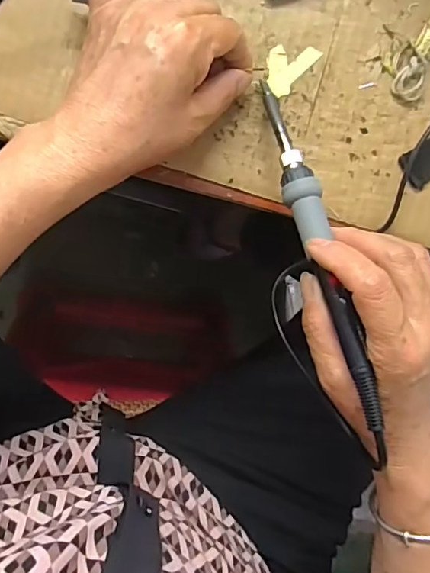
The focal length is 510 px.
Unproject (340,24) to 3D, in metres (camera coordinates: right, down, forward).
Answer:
(0.081, -0.171, 0.320)

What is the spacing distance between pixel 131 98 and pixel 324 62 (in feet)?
0.481

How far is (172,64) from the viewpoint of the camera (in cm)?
24.1

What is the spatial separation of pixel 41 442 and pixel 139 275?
2.325ft

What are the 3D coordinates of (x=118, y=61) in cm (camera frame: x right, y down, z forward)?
(-4.8, -11.2, 24.5)

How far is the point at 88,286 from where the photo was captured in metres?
1.048

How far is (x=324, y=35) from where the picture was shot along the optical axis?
1.048 feet

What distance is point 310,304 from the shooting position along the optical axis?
0.282 metres

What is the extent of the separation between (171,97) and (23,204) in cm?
8.9

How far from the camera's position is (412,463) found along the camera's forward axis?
29.6 centimetres

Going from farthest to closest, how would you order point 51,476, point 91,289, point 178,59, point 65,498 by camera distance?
point 91,289
point 51,476
point 65,498
point 178,59

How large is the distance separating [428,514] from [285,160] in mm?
224

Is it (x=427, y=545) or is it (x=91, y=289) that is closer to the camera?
(x=427, y=545)

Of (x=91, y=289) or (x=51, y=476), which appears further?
(x=91, y=289)

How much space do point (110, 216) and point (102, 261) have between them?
95 mm

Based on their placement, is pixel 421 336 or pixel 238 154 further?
pixel 238 154

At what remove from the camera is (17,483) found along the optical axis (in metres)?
0.344

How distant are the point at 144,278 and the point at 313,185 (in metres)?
0.816

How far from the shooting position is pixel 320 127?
1.066 feet

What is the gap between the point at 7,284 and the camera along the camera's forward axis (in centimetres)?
97.4

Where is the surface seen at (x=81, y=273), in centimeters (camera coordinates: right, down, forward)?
(-27.4, -2.9, 103.9)

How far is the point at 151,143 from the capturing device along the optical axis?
25.6 centimetres

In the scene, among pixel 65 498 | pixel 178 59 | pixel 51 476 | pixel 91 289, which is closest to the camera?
pixel 178 59
